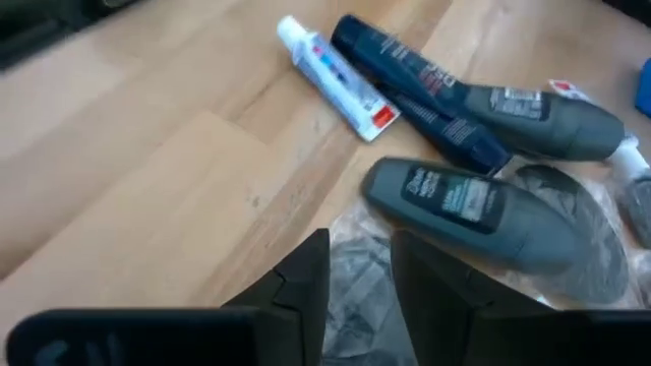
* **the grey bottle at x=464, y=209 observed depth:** 16.5 cm
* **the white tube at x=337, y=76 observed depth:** 21.3 cm
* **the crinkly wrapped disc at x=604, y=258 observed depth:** 21.0 cm
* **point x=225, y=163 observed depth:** 18.2 cm
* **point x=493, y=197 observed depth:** 16.6 cm
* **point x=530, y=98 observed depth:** 22.6 cm
